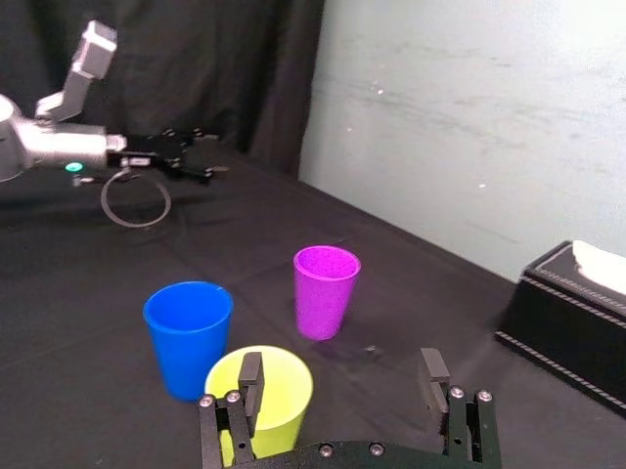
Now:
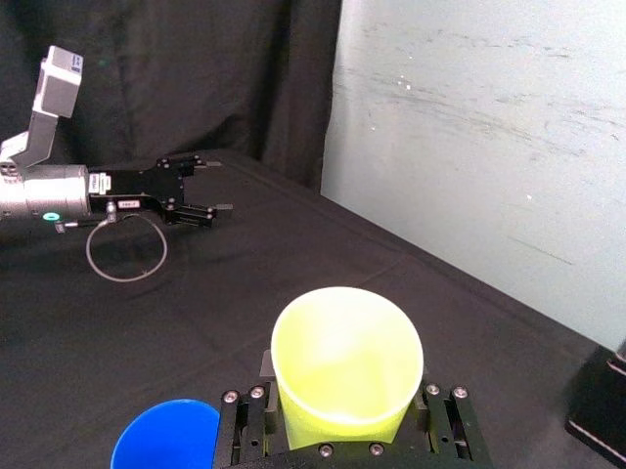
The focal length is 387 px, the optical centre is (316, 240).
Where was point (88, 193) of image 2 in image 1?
[106, 149]
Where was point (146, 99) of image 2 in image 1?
[144, 91]
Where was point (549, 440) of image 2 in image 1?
[480, 345]
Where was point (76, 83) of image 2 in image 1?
[110, 50]
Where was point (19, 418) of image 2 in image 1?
[50, 319]
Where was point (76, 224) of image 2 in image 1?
[92, 179]
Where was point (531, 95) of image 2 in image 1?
[482, 98]
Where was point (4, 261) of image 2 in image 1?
[19, 215]
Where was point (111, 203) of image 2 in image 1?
[125, 159]
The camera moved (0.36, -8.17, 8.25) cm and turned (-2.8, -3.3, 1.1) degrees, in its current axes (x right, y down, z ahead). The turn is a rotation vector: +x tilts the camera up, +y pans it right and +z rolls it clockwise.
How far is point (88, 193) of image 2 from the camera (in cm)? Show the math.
In image 1: (106, 149)
Lens distortion: small
Corrected for the turn = (106, 149) rotated by (2.8, 3.3, -1.1) degrees = (130, 136)
Parallax in y = 136 - 193 = -57 px
Pixels from centre = 136 - 240 = -104 px
Depth = (focal length · move down - pixels from centre · move ahead) / parallax = (387 · (-8.17) - (-104) · 8.25) / (-57) = (-3161.79 - (-858)) / (-57) = -2303.79 / (-57) = 40.4 cm
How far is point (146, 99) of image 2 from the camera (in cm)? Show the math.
In image 1: (144, 91)
Lens distortion: small
Corrected for the turn = (144, 91) rotated by (2.8, 3.3, -1.1) degrees = (164, 76)
Parallax in y = 76 - 99 = -23 px
Pixels from centre = 76 - 240 = -164 px
Depth = (focal length · move down - pixels from centre · move ahead) / parallax = (387 · (-8.17) - (-164) · 8.25) / (-23) = (-3161.79 - (-1353)) / (-23) = -1808.79 / (-23) = 78.6 cm
